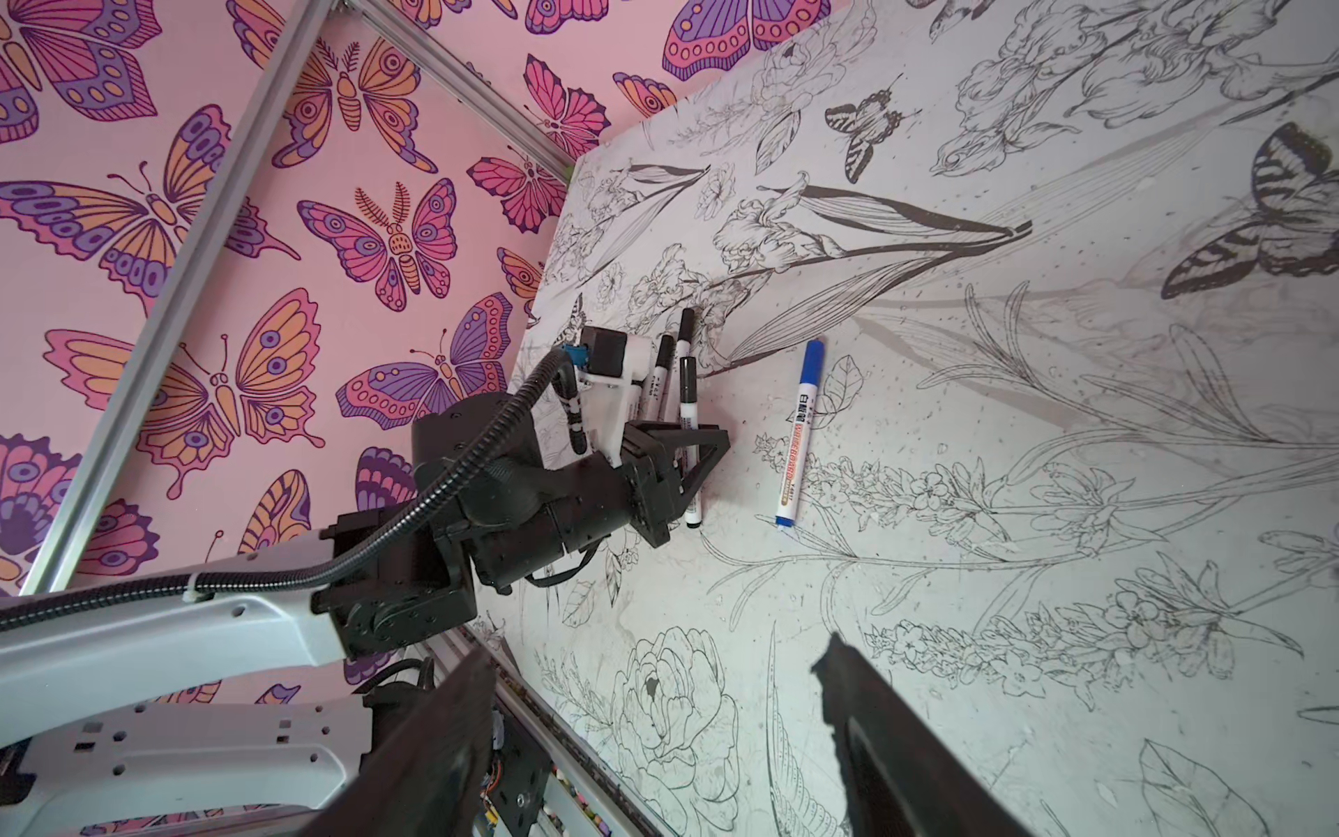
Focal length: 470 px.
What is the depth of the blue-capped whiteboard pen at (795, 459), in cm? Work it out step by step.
Physical size ≈ 13.8 cm
Edges: (783, 529), (816, 340)
Apparent size = √((816 - 783)² + (529 - 340)²) = 192 px
Distance = focal length · physical size / apparent size = 470 · 13.8 / 192 = 33.8 cm
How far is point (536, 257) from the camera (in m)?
0.845
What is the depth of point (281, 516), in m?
0.620
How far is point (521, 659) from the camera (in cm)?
52.3
